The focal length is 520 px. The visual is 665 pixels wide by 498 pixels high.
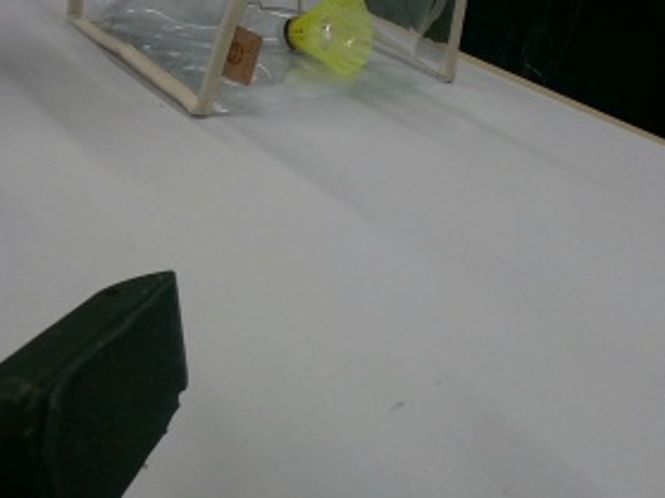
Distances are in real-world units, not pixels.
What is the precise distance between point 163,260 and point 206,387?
0.222 feet

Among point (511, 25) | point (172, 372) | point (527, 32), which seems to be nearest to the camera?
point (172, 372)

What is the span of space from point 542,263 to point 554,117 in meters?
0.24

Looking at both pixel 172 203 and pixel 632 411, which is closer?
pixel 632 411

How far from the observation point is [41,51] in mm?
387

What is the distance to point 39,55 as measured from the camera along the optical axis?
0.38 m

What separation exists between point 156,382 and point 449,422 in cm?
11.6

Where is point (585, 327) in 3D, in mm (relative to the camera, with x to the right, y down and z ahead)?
(110, 34, 215)

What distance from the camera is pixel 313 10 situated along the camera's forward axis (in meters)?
0.40

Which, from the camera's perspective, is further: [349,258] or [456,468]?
[349,258]

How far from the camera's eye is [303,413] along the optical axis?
16.4cm

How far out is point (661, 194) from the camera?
339mm

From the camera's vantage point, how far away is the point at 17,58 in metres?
0.37

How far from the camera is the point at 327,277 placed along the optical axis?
221 mm

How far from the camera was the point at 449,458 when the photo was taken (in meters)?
0.16

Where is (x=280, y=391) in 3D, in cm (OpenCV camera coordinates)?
(-1.7, 4.7, 17.0)

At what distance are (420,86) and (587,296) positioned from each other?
0.899ft

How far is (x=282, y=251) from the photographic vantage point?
233mm

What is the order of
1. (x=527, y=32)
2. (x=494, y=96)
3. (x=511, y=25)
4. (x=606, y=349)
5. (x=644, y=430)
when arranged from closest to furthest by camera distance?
1. (x=644, y=430)
2. (x=606, y=349)
3. (x=494, y=96)
4. (x=511, y=25)
5. (x=527, y=32)

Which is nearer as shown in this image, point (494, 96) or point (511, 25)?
point (494, 96)

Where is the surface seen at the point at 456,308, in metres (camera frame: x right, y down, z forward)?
(0.053, 0.025, 0.215)

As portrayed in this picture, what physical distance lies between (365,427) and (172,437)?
57mm

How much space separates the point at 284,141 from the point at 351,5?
0.529ft
